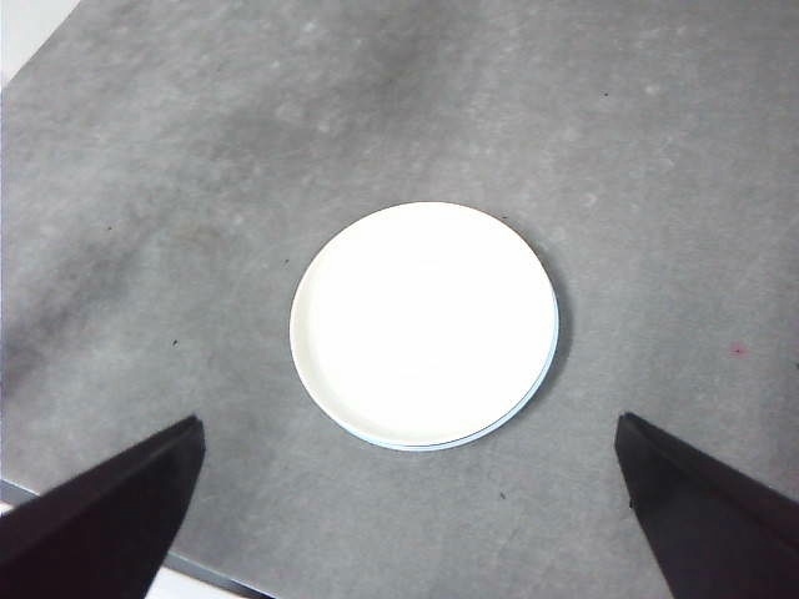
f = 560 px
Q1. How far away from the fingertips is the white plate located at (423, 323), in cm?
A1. 33.1

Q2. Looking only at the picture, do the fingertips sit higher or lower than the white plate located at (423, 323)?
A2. lower

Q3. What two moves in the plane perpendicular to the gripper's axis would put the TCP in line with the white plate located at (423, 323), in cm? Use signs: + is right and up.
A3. [1.1, -11.2]

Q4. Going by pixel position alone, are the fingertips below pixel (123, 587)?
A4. no

